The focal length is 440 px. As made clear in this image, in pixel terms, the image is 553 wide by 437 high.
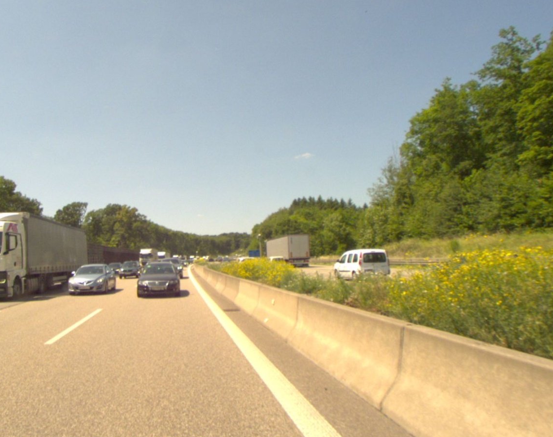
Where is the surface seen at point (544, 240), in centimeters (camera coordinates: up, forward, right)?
(-188, 3680, 1794)

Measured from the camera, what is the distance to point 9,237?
16.5 metres

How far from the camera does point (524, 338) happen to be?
12.5 ft

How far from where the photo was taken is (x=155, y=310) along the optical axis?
44.2 ft

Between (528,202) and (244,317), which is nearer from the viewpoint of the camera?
(244,317)

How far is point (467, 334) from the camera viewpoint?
387 centimetres

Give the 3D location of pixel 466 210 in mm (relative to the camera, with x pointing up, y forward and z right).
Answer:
(416, 48331, 17006)

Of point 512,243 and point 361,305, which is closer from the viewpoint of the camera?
point 361,305

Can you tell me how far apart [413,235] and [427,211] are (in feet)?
14.6

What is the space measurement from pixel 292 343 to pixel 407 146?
66.7m

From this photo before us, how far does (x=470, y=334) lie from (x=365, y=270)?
20.2 meters

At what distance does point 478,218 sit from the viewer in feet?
155

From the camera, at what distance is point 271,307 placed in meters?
9.62

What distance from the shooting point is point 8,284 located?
52.9 feet

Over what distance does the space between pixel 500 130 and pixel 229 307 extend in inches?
1877

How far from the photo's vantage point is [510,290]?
4.12 m

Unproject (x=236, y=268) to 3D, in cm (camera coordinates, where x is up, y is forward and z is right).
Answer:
(-201, 1783, -179)

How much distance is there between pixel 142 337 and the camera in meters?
8.83

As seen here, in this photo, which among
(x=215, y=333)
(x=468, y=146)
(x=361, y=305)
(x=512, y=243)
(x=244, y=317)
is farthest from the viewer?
(x=468, y=146)

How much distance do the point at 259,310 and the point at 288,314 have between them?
8.73ft

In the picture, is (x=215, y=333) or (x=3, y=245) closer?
(x=215, y=333)

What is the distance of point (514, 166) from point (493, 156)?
9.80 meters

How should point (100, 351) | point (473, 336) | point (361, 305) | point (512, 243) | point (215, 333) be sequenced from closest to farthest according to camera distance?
point (473, 336) < point (361, 305) < point (100, 351) < point (215, 333) < point (512, 243)
